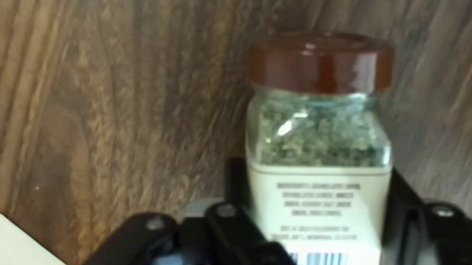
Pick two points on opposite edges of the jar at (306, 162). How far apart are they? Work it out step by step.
Actual size ≈ 4.3 cm
Edges: (246, 162), (392, 163)
Size in pixels = sqrt((392 - 246)^2 + (163 - 162)^2) = 146 px
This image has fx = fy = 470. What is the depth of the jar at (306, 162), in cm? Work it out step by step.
Depth = focal length * actual size / size in pixels = 470 * 4.3 / 146 = 13.8 cm
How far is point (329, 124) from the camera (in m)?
0.136
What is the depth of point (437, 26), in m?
0.177
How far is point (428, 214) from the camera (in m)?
0.125
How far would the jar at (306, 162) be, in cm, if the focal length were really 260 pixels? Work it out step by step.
Depth = focal length * actual size / size in pixels = 260 * 4.3 / 146 = 7.7 cm
